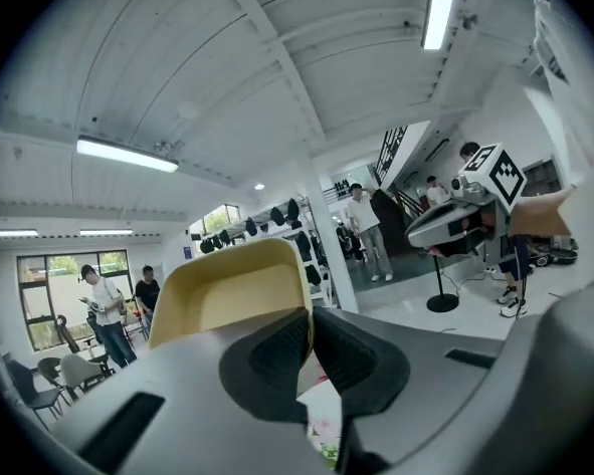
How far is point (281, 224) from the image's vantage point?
78.68 inches

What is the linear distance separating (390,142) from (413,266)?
4516 millimetres

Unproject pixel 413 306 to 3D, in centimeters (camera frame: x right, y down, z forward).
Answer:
(160.1, 99.4, 168.4)

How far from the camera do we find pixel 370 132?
6.602ft

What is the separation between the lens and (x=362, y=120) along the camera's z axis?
2002mm

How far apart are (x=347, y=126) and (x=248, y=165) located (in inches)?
75.09

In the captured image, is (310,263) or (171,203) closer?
(310,263)

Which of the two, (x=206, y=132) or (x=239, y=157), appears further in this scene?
(x=239, y=157)

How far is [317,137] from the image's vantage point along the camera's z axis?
7.397 ft

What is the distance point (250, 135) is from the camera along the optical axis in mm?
1918

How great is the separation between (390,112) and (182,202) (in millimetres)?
4595

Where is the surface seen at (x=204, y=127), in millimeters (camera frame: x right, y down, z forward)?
(-1192, -1372, 1501)

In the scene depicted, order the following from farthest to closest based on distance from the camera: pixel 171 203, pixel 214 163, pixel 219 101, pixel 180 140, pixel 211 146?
pixel 171 203, pixel 214 163, pixel 211 146, pixel 180 140, pixel 219 101

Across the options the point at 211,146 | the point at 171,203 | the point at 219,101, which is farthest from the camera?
the point at 171,203

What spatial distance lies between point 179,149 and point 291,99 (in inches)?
65.81

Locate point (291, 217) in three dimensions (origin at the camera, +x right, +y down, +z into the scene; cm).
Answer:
(-6.4, -25.1, 188.0)

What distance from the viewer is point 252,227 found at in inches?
84.90

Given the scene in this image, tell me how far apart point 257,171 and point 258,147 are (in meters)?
0.559

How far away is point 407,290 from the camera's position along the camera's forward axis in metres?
1.971

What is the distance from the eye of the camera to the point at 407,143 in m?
2.920

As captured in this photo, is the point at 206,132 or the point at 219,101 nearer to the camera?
the point at 219,101

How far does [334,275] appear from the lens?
7.516 ft

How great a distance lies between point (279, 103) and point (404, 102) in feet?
6.746
